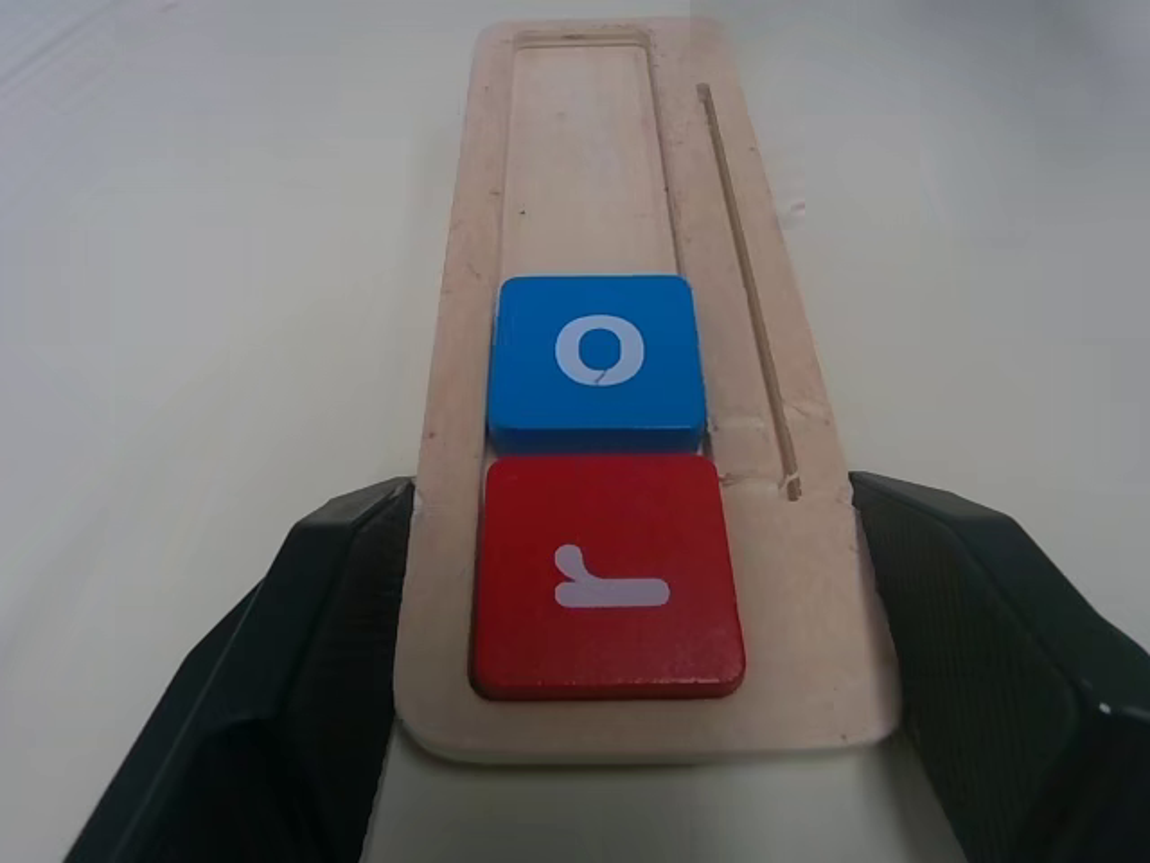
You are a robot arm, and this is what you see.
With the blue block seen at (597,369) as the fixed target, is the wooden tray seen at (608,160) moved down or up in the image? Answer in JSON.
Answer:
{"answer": "down"}
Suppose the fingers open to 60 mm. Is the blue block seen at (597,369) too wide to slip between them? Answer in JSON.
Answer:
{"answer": false}
